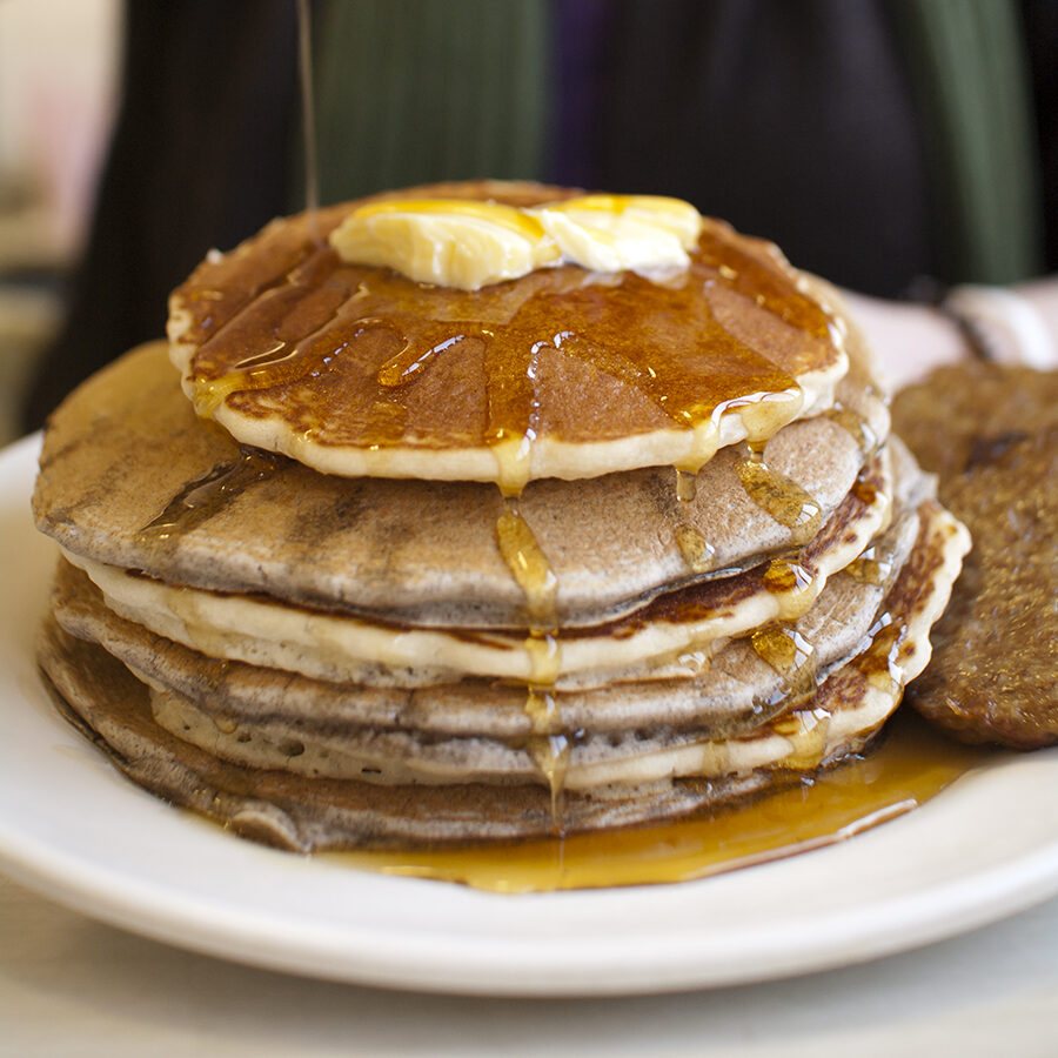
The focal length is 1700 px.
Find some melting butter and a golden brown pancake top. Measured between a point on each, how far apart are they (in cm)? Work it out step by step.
Melting butter: pixel (517, 238), depth ~ 26.2 cm
Golden brown pancake top: pixel (496, 343), depth ~ 24.6 cm
Offset in the image plane ~ 1.8 cm
Depth offset = 26.2 - 24.6 = 1.6 cm
Distance = sqrt(offset in the image plane**2 + depth offset**2) = sqrt(1.8**2 + 1.6**2) = 2.4 cm
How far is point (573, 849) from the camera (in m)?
0.232
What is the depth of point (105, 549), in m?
0.238
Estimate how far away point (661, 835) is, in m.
0.235
